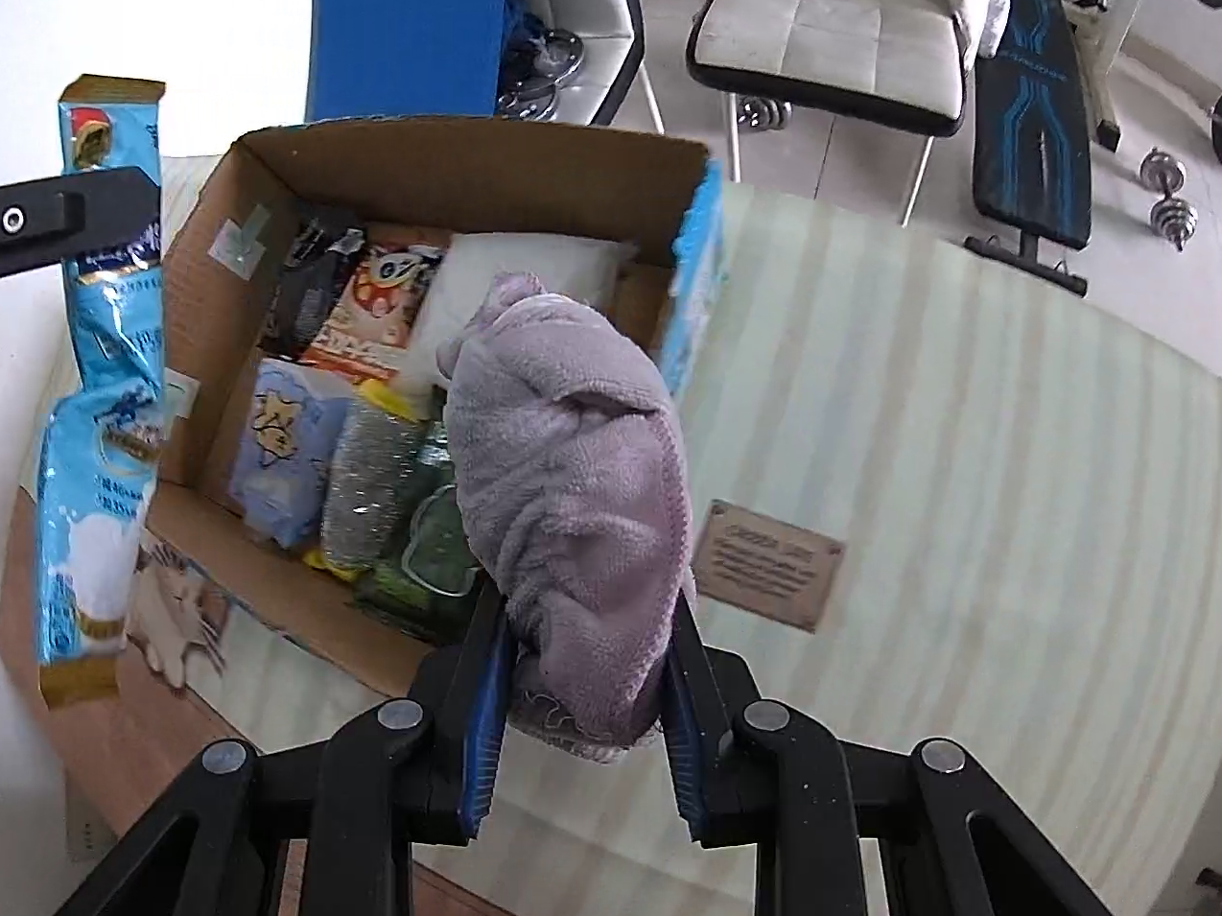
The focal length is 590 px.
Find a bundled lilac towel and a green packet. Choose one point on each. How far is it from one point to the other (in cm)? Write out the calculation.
Bundled lilac towel: at (575, 491), depth ≈ 9.6 cm
Green packet: at (436, 556), depth ≈ 28.5 cm
Gap in the image plane ≈ 8.5 cm
Depth gap = 28.5 − 9.6 = 18.9 cm
Straight-line distance = √(gap in the image plane² + depth gap²) = √(8.5² + 18.9²) = 20.7 cm
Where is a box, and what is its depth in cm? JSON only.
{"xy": [450, 169], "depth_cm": 30.5}
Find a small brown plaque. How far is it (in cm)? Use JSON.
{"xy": [766, 561], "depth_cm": 29.8}
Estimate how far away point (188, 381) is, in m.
0.368
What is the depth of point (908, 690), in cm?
26.1
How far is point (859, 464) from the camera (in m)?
0.295
